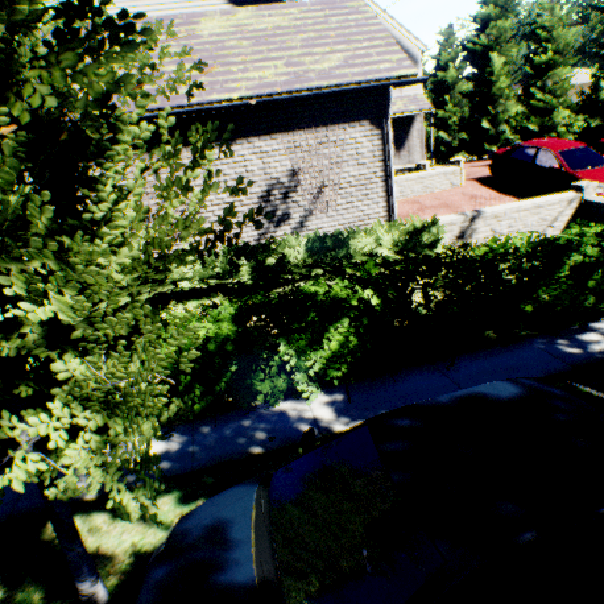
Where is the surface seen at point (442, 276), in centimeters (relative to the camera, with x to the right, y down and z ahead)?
(306, -56, 916)

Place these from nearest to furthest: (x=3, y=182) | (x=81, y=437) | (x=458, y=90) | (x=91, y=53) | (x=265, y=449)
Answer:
1. (x=3, y=182)
2. (x=91, y=53)
3. (x=81, y=437)
4. (x=265, y=449)
5. (x=458, y=90)

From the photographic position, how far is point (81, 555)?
3755 mm

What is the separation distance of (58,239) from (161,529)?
11.4 ft

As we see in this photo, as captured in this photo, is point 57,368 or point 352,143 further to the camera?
point 352,143

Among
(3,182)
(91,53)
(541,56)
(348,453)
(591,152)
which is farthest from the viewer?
(541,56)

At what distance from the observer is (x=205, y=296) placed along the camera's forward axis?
9.23 m

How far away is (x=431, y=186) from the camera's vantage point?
15483 millimetres

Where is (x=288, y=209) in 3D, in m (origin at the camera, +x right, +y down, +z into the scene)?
(-0.31, -2.14, 9.65)

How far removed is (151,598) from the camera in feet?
10.0

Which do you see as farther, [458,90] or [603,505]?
[458,90]

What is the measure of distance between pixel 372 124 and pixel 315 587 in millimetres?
9054

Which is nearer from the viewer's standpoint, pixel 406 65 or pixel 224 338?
pixel 224 338

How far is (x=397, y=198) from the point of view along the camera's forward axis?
15.3 meters

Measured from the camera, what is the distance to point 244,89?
8.64 meters

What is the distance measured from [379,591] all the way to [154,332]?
198cm

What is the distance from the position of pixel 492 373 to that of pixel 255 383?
369cm

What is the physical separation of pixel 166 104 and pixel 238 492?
7.54 metres

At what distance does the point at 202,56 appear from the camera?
365 inches

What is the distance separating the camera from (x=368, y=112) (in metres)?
9.37

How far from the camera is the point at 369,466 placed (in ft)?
10.3

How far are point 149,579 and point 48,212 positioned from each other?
275cm

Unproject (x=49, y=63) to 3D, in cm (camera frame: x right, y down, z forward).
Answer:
(-153, -144, 254)
